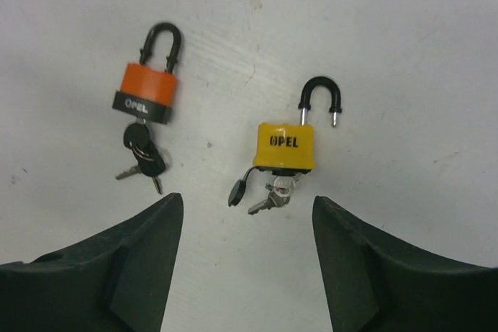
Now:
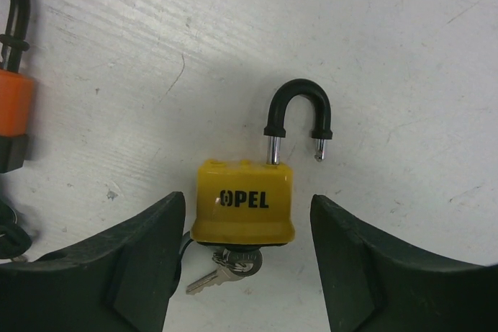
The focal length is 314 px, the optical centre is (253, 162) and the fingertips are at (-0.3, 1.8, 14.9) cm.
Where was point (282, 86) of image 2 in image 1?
[309, 79]
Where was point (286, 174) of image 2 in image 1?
[309, 129]
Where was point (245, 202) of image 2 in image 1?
[284, 143]
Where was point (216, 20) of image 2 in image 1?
[273, 46]
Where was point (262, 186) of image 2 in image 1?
[294, 134]
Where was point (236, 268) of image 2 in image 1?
[280, 194]
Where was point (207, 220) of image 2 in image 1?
[262, 153]
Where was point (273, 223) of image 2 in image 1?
[301, 156]
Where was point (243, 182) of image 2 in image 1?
[283, 131]
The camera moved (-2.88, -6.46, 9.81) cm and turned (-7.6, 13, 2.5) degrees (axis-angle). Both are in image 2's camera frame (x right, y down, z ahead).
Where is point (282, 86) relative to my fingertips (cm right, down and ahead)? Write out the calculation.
Same point in image 1: (309, 79)
Lens distortion: small
Corrected for the turn = (309, 79) rotated by (7.6, -13, -2.5) degrees = (233, 33)
Shift in y = 33 - 86 = -53 px
Pixels from centre = 33 - 162 = -129 px
Depth = (focal length · move down - pixels from centre · move ahead) / shift = (314 · (-6.46) - (-129) · 9.81) / (-53) = (-2028.44 - (-1265.49)) / (-53) = -762.95 / (-53) = 14.4 cm
Right of the camera = (x - centre x) · depth / focal length = (282 - 253) · 14.4 / 314 = 1.3 cm
Down from the camera = (y - centre y) · depth / focal length = (86 - 162) · 14.4 / 314 = -3.5 cm
Offset = (right, down, depth) - fingertips = (1.3, -3.5, 14.4) - (-0.3, 1.8, 14.9) = (1.6, -5.3, -0.5) cm
Between the fingers? no
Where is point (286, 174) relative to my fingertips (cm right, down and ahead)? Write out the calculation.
Same point in image 1: (309, 129)
Lens distortion: small
Corrected for the turn = (309, 129) rotated by (7.6, -13, -2.5) degrees = (235, 86)
Shift in y = 86 - 174 = -88 px
Pixels from centre = 86 - 162 = -76 px
Depth = (focal length · move down - pixels from centre · move ahead) / shift = (314 · (-6.46) - (-76) · 9.81) / (-88) = (-2028.44 - (-745.56)) / (-88) = -1282.88 / (-88) = 14.6 cm
Right of the camera = (x - centre x) · depth / focal length = (286 - 253) · 14.6 / 314 = 1.5 cm
Down from the camera = (y - centre y) · depth / focal length = (174 - 162) · 14.6 / 314 = 0.6 cm
Offset = (right, down, depth) - fingertips = (1.5, 0.6, 14.6) - (-0.3, 1.8, 14.9) = (1.8, -1.2, -0.3) cm
Between the fingers? maybe
